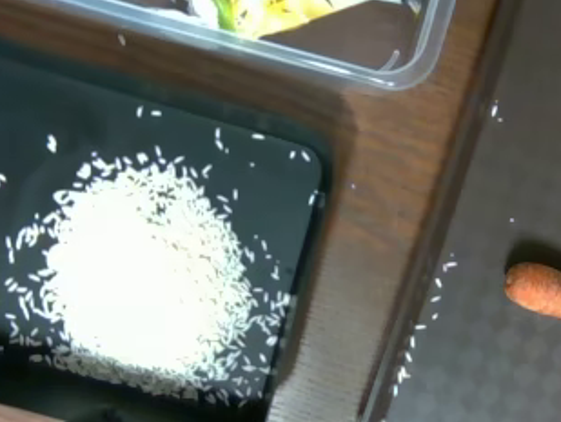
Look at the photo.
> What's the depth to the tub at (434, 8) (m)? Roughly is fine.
0.34 meters
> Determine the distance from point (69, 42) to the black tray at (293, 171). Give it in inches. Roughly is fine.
6 inches
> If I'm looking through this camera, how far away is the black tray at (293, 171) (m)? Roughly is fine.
0.35 meters
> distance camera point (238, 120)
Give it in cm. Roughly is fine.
36 centimeters
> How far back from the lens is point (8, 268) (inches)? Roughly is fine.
15 inches
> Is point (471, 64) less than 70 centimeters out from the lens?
Yes
